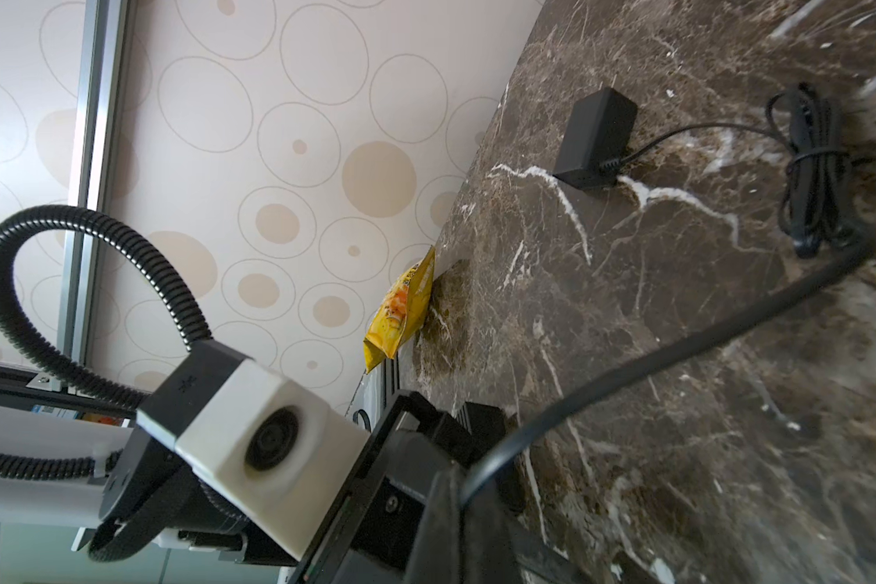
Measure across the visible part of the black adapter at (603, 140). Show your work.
Real size ≈ 3.7 cm
Edges: (566, 129), (625, 148)
Apparent size = √((625 - 566)² + (148 - 129)²) = 62 px
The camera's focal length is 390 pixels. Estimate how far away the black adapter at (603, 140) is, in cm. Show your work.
Distance from the camera = focal length · real size / apparent size = 390 · 3.7 / 62 = 23.3 cm
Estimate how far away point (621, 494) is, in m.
0.170
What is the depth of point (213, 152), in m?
0.506
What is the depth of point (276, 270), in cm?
59.0
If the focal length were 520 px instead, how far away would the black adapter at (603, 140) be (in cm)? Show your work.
Distance from the camera = focal length · real size / apparent size = 520 · 3.7 / 62 = 31.0 cm
